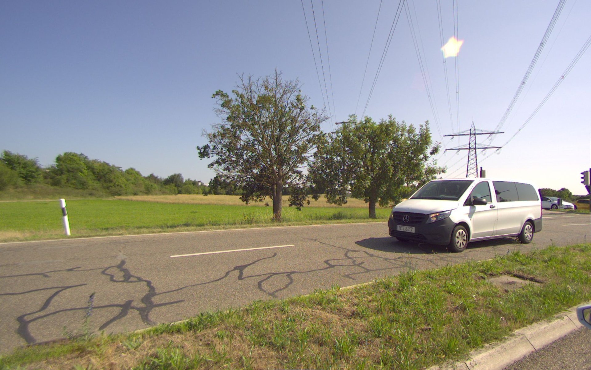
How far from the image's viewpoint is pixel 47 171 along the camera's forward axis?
204 ft

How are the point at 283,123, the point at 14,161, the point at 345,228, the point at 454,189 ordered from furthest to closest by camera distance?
the point at 14,161 > the point at 283,123 > the point at 345,228 > the point at 454,189

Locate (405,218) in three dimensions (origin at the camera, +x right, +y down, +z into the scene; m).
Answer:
(3.01, 0.85, 8.47)

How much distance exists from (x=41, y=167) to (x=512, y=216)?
73463mm

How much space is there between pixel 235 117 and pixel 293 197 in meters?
4.84

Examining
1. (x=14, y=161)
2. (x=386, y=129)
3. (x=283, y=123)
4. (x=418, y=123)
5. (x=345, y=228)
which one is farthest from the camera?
(x=14, y=161)

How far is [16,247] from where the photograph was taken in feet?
21.9

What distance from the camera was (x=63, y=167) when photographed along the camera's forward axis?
63.8 m

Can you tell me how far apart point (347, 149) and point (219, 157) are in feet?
24.8

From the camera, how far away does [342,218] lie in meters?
13.4

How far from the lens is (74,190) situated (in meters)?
60.4

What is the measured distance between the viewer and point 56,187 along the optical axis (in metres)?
57.4

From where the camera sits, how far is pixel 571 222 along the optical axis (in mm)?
14673

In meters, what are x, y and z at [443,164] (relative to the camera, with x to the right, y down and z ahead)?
(8.53, -1.26, 17.75)

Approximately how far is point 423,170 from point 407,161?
3.56 feet

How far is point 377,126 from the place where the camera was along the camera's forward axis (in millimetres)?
17931

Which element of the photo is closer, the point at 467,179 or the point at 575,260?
the point at 575,260

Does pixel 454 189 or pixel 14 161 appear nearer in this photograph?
pixel 454 189

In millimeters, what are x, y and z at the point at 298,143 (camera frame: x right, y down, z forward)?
(40, -2278, 16305)

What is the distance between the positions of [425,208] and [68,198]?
53.3m

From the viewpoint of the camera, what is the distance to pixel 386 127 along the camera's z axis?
16.2 metres

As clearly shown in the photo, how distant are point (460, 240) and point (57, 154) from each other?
275ft
